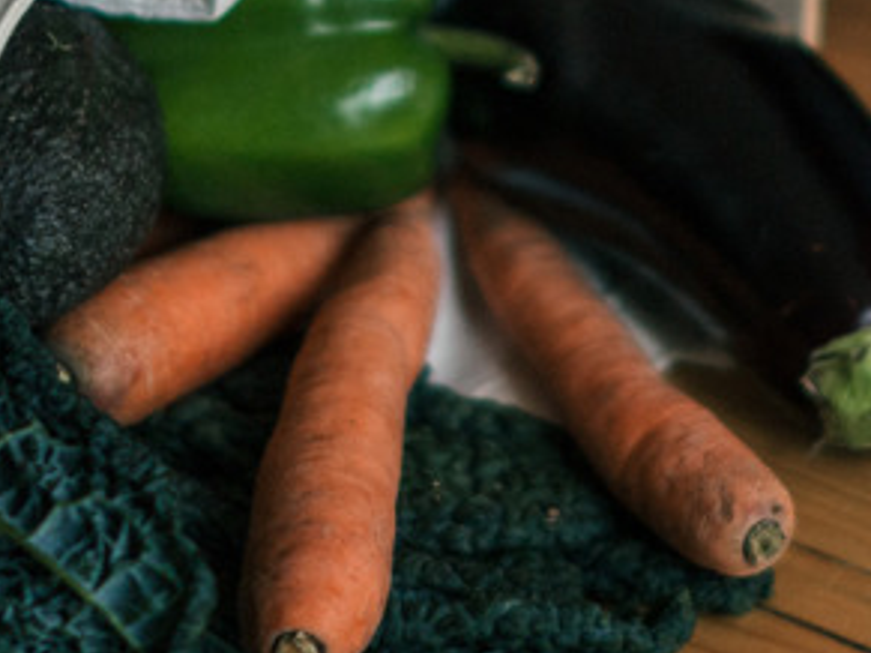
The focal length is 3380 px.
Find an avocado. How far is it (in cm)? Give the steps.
Position in the image: (49, 166)
Edges: (7, 295), (100, 19)
Size in the image = sqrt((100 - 7)^2 + (295 - 19)^2) = 291 px
Real size: about 6.8 cm
Depth = focal length * real size / size in the image = 3380 * 6.8 / 291 = 79.0 cm
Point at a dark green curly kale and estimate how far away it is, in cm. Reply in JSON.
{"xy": [157, 645], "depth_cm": 73.9}
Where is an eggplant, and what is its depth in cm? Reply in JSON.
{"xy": [722, 178], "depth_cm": 84.8}
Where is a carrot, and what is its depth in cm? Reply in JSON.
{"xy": [342, 453], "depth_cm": 77.1}
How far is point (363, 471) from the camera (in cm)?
76.8
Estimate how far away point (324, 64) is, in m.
0.863
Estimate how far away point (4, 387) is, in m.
0.755
